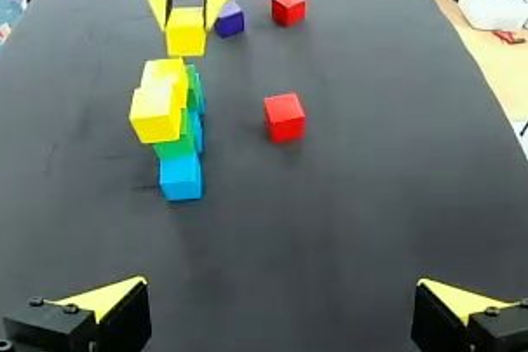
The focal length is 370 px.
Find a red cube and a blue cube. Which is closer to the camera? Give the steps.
Red cube: pixel (284, 112), depth ≈ 32.6 cm
Blue cube: pixel (180, 173), depth ≈ 28.7 cm
Depths: 28.7 < 32.6
Answer: blue cube
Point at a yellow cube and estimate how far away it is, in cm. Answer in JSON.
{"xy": [187, 21], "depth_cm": 28.0}
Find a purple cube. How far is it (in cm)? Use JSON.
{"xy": [230, 21], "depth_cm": 41.8}
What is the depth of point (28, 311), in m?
0.062
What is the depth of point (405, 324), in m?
0.248
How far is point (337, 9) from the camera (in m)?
0.468
